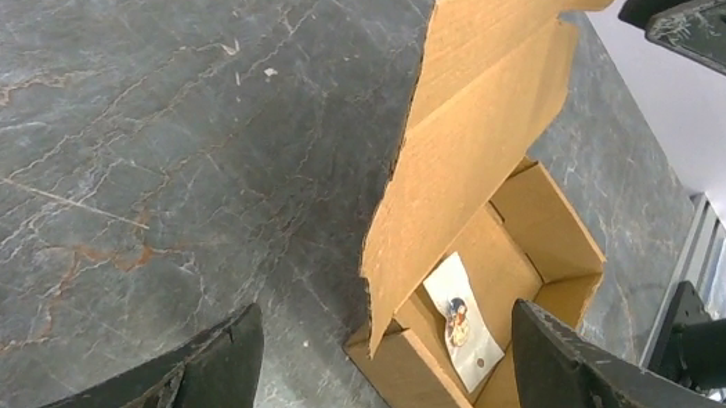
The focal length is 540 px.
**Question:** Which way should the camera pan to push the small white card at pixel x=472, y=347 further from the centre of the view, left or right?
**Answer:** left

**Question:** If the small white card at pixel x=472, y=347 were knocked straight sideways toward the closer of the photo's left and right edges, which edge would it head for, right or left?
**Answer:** right

